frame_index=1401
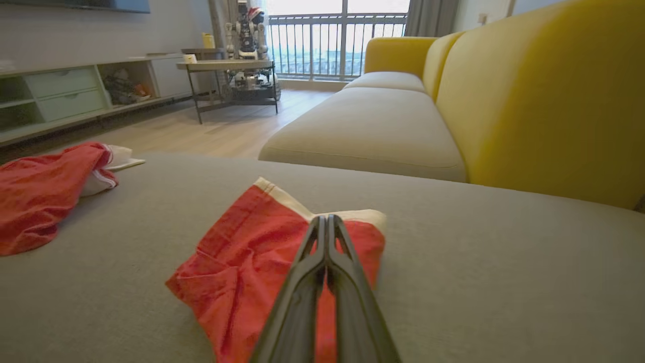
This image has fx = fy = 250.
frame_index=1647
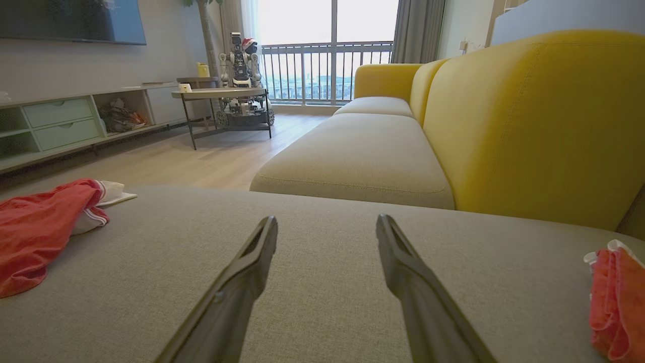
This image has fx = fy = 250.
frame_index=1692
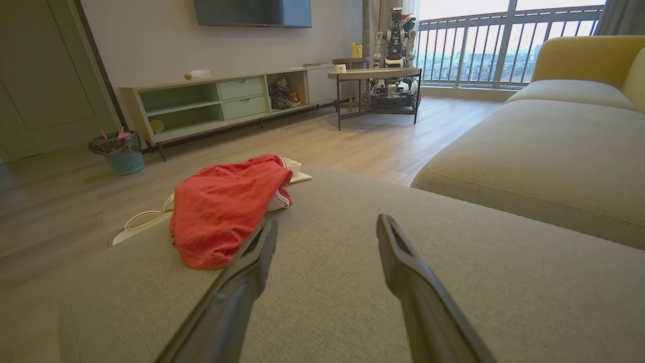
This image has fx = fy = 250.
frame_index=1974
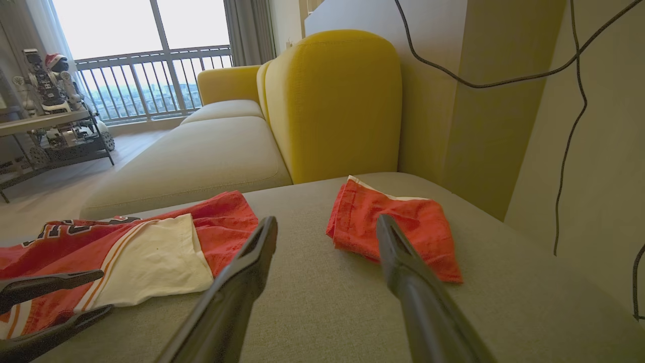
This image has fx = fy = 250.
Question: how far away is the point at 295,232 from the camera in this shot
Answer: ~36.0 cm

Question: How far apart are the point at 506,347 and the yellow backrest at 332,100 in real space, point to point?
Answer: ~48.5 cm

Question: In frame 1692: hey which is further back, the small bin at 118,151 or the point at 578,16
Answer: the point at 578,16

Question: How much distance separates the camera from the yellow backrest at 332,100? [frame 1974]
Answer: ~54.7 cm

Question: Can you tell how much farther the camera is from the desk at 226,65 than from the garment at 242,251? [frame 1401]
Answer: ~163.9 cm

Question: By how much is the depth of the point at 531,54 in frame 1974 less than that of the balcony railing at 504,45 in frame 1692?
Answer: 206.0 cm

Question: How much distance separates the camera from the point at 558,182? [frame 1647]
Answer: ~42.0 cm

